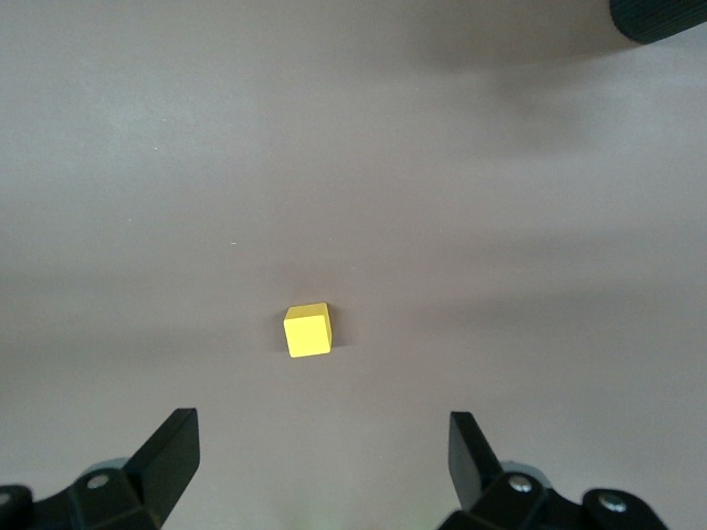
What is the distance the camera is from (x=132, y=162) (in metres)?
0.512

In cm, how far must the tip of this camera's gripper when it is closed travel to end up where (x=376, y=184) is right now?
38.8

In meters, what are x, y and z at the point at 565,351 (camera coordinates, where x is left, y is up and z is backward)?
(-0.279, -0.114, -0.567)

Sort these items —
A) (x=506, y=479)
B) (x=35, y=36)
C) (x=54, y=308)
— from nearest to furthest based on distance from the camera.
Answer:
(x=506, y=479)
(x=35, y=36)
(x=54, y=308)

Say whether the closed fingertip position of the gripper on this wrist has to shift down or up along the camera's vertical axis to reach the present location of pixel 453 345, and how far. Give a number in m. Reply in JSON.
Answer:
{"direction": "down", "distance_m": 0.044}

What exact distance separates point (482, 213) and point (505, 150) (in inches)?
3.08

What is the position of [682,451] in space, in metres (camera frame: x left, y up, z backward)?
(-0.464, -0.263, -0.604)

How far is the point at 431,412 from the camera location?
591 millimetres

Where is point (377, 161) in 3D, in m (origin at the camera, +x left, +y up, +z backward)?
(-0.025, 0.125, -0.510)

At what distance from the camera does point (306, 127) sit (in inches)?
19.71

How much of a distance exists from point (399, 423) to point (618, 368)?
1.003ft

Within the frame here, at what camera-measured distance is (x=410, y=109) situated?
495 millimetres

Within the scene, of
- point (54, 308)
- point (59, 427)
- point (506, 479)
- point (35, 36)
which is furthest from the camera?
point (59, 427)

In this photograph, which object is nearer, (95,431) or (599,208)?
(599,208)

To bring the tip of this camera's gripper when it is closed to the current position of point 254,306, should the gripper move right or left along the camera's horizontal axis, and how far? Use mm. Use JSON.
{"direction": "left", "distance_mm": 121}

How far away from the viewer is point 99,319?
0.561 metres

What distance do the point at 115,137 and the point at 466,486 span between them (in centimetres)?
54.1

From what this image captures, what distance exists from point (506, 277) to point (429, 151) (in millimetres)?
187

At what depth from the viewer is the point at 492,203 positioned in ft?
1.708

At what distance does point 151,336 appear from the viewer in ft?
1.859

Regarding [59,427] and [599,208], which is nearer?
[599,208]

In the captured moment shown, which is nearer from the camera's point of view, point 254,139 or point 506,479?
point 506,479

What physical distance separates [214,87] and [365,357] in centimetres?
38.0

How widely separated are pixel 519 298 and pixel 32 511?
1.747 feet

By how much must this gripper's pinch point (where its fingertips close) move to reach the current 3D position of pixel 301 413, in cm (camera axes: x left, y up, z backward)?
(6.6, -14.4, -42.9)

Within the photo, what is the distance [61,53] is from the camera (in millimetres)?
483

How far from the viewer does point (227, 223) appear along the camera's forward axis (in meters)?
0.529
